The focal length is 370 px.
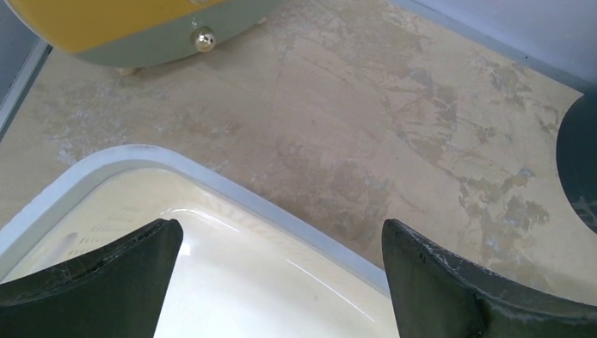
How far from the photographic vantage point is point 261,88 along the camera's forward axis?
41.5 cm

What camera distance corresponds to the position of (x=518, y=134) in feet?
1.547

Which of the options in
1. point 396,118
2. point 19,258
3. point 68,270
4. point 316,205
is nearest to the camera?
point 68,270

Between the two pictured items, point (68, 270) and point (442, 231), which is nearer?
point (68, 270)

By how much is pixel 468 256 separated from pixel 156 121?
382mm

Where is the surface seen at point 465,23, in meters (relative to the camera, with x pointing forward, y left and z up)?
(0.486, -0.221, 0.192)

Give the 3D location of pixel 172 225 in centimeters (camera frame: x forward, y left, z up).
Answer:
(14.2, 4.8, -2.2)

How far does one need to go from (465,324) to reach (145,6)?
0.294 m

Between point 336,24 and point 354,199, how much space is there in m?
0.211

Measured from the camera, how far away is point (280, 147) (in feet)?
1.340

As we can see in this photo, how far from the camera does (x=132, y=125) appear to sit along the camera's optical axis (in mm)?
381

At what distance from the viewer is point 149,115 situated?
15.20 inches

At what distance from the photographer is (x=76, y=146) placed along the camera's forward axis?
1.204 ft

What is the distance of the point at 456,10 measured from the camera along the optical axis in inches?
18.94

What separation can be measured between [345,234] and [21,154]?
337 millimetres

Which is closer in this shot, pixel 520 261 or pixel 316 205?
pixel 316 205

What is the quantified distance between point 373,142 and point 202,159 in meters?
0.194

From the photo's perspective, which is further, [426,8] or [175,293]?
[426,8]

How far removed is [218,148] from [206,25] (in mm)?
124

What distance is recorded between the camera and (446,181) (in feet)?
1.449

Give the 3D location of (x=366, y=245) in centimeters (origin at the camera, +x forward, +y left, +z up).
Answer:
(41.1, -7.5, -8.5)

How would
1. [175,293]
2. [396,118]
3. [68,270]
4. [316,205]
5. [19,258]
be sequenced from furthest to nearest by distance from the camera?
1. [396,118]
2. [316,205]
3. [175,293]
4. [19,258]
5. [68,270]

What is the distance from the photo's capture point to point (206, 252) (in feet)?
1.227
